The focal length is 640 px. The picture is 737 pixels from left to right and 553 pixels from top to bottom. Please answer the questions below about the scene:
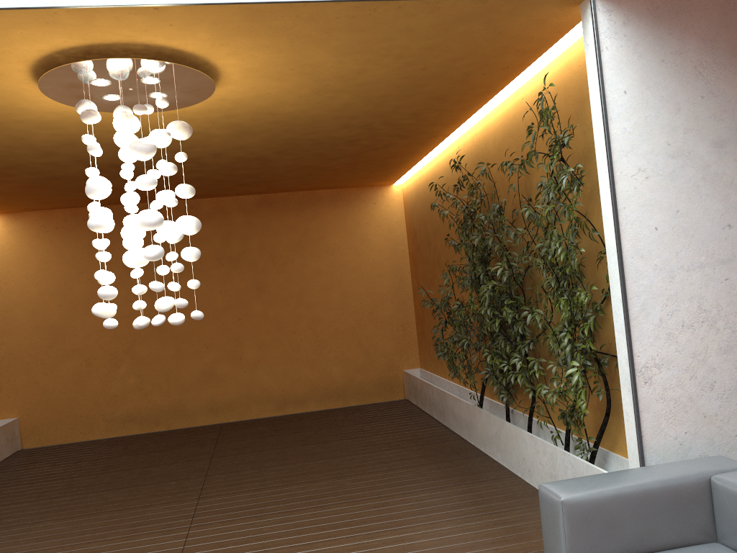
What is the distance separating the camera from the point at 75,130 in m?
4.85

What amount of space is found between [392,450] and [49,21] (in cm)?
459

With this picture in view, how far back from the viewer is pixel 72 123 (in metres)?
4.66

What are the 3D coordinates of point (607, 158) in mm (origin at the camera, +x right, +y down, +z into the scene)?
(1240, -614, 3308)

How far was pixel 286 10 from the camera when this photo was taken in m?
3.17

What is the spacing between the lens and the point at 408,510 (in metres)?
4.47

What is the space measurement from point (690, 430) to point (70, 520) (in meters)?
4.47

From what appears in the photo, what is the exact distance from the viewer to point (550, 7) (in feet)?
11.3

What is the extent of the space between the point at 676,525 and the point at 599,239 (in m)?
1.81

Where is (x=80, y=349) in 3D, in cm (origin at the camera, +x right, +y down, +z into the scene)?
(-370, 94, 822)

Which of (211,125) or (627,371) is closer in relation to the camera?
(627,371)

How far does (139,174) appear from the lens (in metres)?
6.64

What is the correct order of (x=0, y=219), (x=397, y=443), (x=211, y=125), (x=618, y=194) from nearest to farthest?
(x=618, y=194) → (x=211, y=125) → (x=397, y=443) → (x=0, y=219)

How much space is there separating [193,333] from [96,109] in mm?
5077

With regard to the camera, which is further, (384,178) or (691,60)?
(384,178)

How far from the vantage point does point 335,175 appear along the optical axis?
25.6ft

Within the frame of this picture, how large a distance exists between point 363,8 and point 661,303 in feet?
7.09

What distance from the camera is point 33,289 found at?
321 inches

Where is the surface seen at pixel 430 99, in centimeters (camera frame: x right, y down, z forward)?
(48, -138, 497)

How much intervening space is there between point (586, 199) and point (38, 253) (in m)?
6.96

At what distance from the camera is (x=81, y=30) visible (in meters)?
3.17

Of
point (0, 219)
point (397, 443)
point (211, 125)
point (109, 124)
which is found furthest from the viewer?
point (0, 219)

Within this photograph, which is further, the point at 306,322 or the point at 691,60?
the point at 306,322
